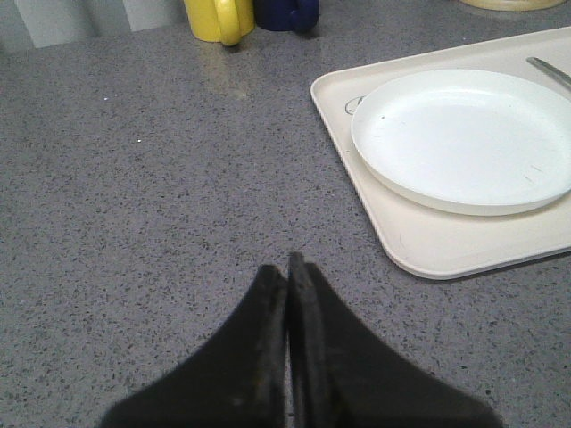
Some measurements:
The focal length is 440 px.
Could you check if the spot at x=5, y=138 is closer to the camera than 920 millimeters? Yes.
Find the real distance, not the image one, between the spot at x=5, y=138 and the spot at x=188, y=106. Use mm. 188 millimeters.
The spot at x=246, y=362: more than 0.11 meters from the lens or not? No.
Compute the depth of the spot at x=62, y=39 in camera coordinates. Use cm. 62.7 centimeters.
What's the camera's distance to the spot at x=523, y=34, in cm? 50.3 centimeters.
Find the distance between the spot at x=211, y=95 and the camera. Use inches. 18.7 inches.
